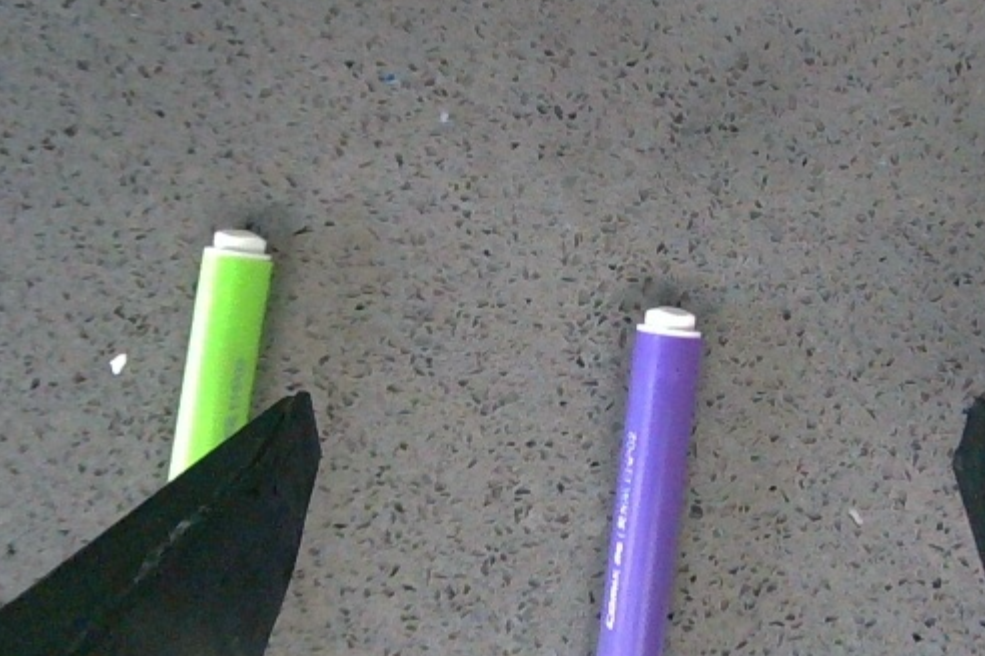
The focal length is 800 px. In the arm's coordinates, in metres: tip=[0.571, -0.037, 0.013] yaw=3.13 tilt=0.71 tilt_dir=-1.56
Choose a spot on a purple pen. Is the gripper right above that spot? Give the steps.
Purple pen: pixel (645, 509)
Going straight down, the gripper lands at: (598, 421)
Gap right in the image ≈ 0.011 m
Gap up in the image ≈ -0.020 m
Image right, in the arm's axes = (cos(yaw), sin(yaw)) = (cos(3.13), sin(3.13)) = (-1.000, 0.012)
Image up, in the arm's axes = (-sin(yaw), cos(yaw)) = (-0.012, -1.000)
Move = gap right × image right + gap up × image up = 0.011 × (-1.000, 0.012) + (-0.020) × (-0.012, -1.000) = (-0.011, 0.020) m
Goal = tip + move = (0.571, -0.037) + (-0.011, 0.020) = (0.560, -0.017) m
Length of the move = √((-0.011)² + 0.020²) = 0.023 m
Lined up (within 0.02 m)? 0.023 ≥ 0.02, so no
